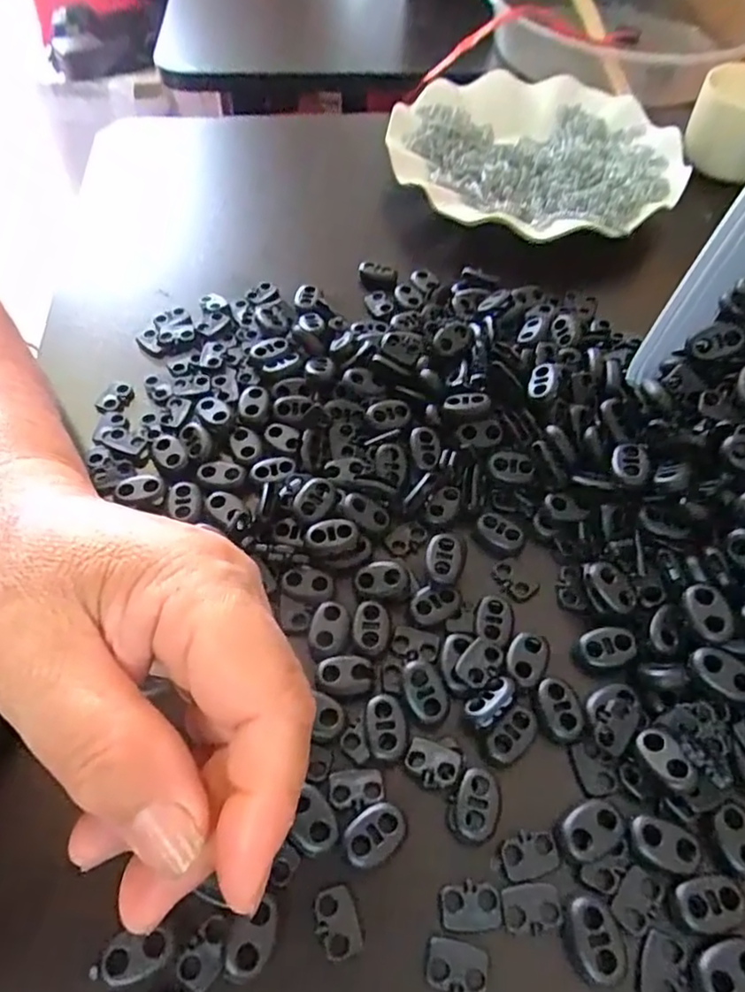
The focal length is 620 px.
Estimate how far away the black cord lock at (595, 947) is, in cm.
17.7
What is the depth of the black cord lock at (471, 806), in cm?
19.4
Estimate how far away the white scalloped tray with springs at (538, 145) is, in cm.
40.0
